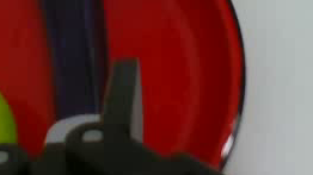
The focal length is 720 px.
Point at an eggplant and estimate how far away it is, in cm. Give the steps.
Location: (69, 22)
Endpoints: (43, 26), (104, 17)
Size in the image = √((104 - 43)² + (26 - 17)²) = 62 px
Physical size ≈ 3.8 cm
Depth = focal length × physical size / size in the image = 720 × 3.8 / 62 = 44.1 cm
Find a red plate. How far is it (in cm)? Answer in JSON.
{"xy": [157, 13], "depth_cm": 46.7}
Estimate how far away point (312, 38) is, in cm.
46.0
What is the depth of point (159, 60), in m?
0.460
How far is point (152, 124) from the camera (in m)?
0.450
